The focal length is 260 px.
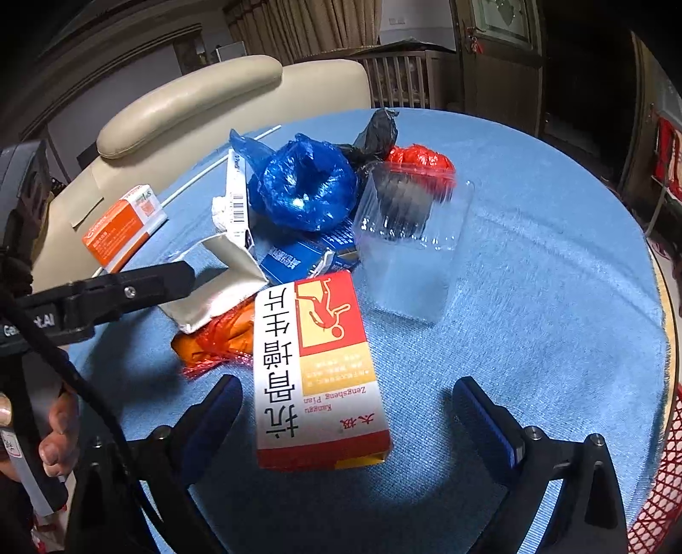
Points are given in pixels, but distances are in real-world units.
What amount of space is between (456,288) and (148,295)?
0.166 metres

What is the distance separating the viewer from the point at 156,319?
0.184 metres

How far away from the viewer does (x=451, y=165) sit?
19.7cm

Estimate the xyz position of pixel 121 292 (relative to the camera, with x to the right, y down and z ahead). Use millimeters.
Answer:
(-86, -3, 73)

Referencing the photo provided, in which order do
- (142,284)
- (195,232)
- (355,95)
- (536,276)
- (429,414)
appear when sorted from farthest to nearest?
1. (355,95)
2. (195,232)
3. (536,276)
4. (429,414)
5. (142,284)

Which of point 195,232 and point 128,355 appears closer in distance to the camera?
point 128,355

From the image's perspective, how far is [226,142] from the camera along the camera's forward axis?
1.688 feet

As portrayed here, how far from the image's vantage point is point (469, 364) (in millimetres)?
122

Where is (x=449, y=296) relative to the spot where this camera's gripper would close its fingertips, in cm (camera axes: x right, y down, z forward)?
(6.2, -3.9, 2.1)

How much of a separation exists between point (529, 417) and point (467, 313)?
0.070 meters

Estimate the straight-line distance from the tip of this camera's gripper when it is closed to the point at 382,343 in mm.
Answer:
26

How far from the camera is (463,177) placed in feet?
0.794

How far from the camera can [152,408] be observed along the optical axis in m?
0.131

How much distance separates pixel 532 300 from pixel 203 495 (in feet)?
0.739

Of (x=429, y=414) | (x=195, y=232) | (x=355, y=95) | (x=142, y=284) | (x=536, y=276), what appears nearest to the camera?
(x=142, y=284)

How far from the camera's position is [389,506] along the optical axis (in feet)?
0.283

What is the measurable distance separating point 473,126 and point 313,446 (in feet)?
1.779

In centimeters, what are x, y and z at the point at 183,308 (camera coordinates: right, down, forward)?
(-9.2, 0.5, 12.9)

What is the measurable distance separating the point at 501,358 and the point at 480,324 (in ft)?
0.077

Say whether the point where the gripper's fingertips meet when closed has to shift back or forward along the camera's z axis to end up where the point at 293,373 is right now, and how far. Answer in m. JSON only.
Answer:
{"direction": "back", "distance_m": 0.041}

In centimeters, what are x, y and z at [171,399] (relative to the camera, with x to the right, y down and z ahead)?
(-11.2, 6.4, 13.5)

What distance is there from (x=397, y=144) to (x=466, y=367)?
33.4 centimetres

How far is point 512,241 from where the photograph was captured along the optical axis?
171 mm

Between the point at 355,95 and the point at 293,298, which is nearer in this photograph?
the point at 293,298

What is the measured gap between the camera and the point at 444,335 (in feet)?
0.446

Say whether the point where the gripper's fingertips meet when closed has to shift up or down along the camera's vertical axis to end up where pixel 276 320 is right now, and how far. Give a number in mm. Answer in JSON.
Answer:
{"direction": "up", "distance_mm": 28}

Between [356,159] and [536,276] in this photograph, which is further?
[356,159]
